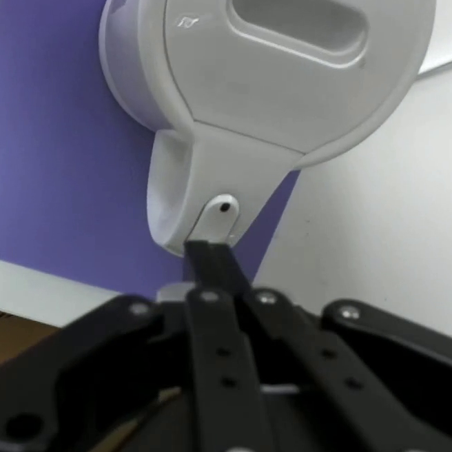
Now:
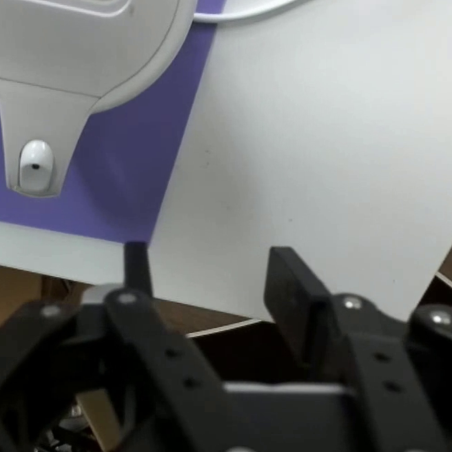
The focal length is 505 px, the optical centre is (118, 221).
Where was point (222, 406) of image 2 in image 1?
on the gripper
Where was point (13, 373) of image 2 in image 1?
on the gripper
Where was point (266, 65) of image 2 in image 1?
[376, 138]
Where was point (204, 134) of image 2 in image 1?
[307, 205]
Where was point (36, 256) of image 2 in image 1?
hidden
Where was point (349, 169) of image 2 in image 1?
[449, 251]
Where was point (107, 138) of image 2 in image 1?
hidden
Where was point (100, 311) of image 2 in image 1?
on the gripper
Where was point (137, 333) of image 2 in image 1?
on the gripper
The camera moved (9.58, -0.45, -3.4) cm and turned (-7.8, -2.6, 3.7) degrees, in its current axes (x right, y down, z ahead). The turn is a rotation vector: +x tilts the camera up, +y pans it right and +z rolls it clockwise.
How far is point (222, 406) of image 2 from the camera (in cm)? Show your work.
Same point in image 1: it moves with the camera, so can't triangulate
Estimated depth ~ 8.0 cm
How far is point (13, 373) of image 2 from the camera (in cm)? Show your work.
Same point in image 1: it moves with the camera, so can't triangulate
Estimated depth ~ 9.6 cm
